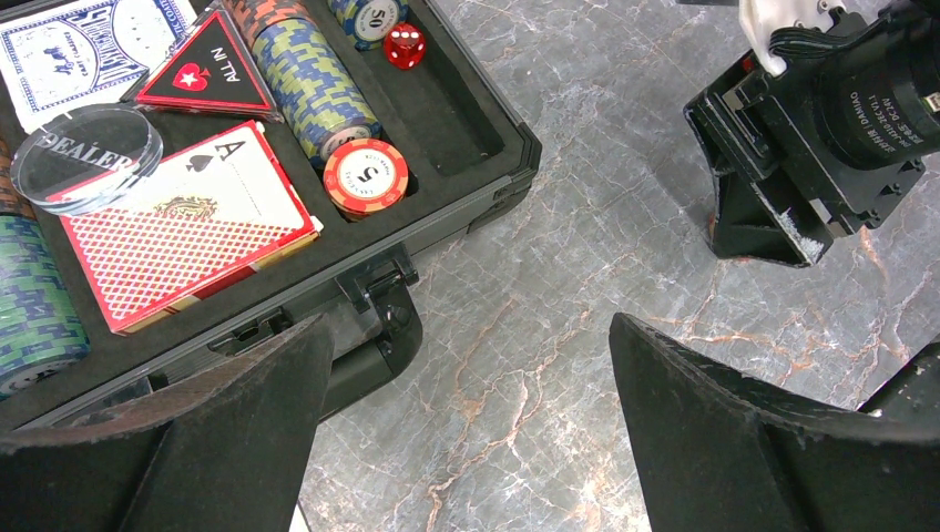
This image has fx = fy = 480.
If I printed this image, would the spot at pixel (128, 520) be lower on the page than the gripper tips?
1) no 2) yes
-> 2) yes
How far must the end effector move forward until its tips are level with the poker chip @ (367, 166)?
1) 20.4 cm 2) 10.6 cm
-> 2) 10.6 cm
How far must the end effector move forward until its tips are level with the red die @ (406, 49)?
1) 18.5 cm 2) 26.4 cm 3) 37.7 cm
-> 1) 18.5 cm
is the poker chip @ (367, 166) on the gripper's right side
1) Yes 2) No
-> 2) No
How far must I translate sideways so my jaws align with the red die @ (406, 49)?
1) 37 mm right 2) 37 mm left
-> 2) 37 mm left
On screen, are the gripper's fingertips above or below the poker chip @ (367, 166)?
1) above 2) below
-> 2) below
